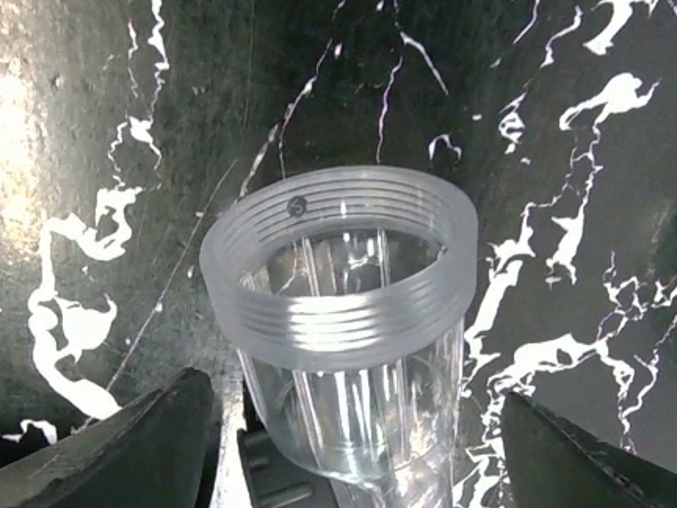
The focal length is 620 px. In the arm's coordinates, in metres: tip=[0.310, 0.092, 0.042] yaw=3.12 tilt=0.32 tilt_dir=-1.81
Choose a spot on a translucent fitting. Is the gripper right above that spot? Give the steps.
Translucent fitting: pixel (342, 377)
Where the gripper would land: (349, 397)
Gap right in the picture ≈ -0.002 m
Gap up in the picture ≈ 0.023 m
Picture right, in the arm's axes = (cos(yaw), sin(yaw)) = (cos(3.12), sin(3.12)) = (-1.000, 0.022)
Picture up, in the arm's axes = (-sin(yaw), cos(yaw)) = (-0.022, -1.000)
Move = gap right × picture right + gap up × picture up = -0.002 × (-1.000, 0.022) + 0.023 × (-0.022, -1.000) = (0.001, -0.023) m
Target = tip + move = (0.310, 0.092) + (0.001, -0.023) = (0.311, 0.069) m
Length of the move = √(0.001² + (-0.023)²) = 0.023 m
Lined up (within 0.02 m)? 0.023 ≥ 0.02, so no
